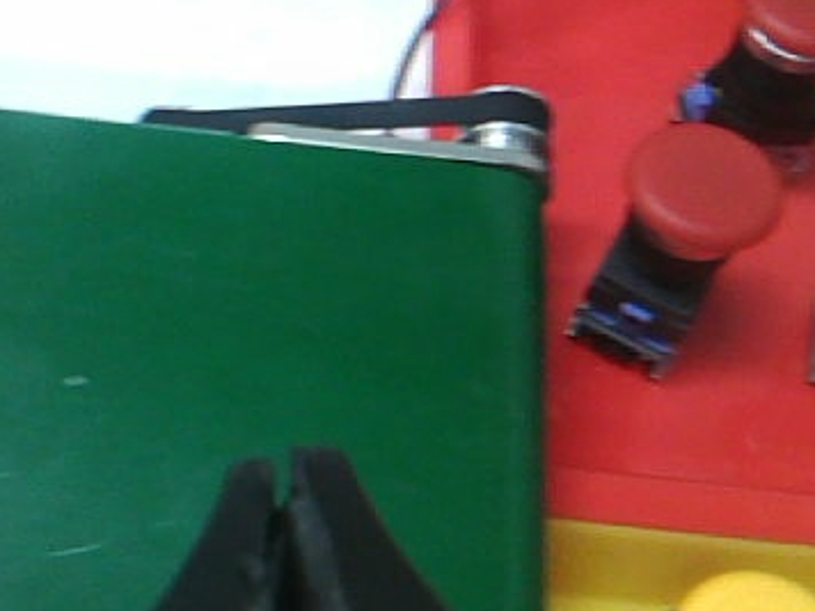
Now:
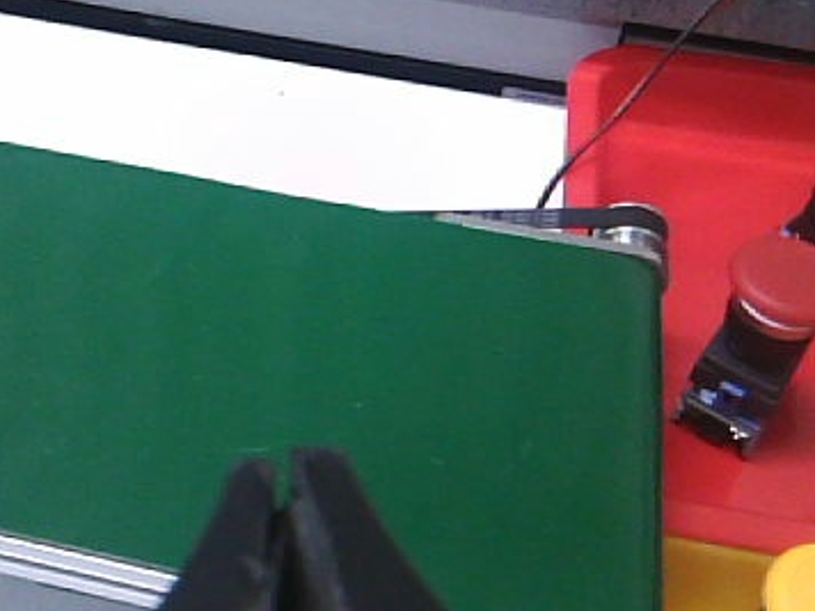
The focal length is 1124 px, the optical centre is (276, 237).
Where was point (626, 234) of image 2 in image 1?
[498, 132]
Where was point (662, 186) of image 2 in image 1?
[557, 18]
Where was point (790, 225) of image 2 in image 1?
[709, 75]
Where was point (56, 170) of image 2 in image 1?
out of view
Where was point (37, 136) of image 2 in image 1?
out of view
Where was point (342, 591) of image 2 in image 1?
on the gripper
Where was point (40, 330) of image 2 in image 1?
out of view
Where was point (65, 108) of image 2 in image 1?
out of view
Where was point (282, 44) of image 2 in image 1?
out of view
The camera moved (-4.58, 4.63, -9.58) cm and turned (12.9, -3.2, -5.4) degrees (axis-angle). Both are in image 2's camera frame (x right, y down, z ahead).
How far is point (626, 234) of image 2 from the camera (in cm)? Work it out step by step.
Same point in image 1: (498, 132)
Lens distortion: small
With the camera's turn undone = (498, 132) rotated by (-12.9, 3.2, 5.4) degrees = (563, 411)
Parallax in y = 411 − 234 = 177 px
Pixels from centre = 411 − 237 = 174 px
Depth = (focal length × move down − pixels from centre × move ahead) / parallax = (1124 × 4.63 − 174 × (-9.58)) / 177 = (5204.12 − (-1666.92)) / 177 = 6871.04 / 177 = 38.8 cm
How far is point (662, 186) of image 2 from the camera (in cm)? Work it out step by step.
Same point in image 1: (557, 18)
Lens distortion: small
With the camera's turn undone = (557, 18) rotated by (-12.9, 3.2, 5.4) degrees = (627, 302)
Parallax in y = 302 − 186 = 116 px
Pixels from centre = 302 − 237 = 65 px
Depth = (focal length × move down − pixels from centre × move ahead) / parallax = (1124 × 4.63 − 65 × (-9.58)) / 116 = (5204.12 − (-622.7)) / 116 = 5826.82 / 116 = 50.2 cm
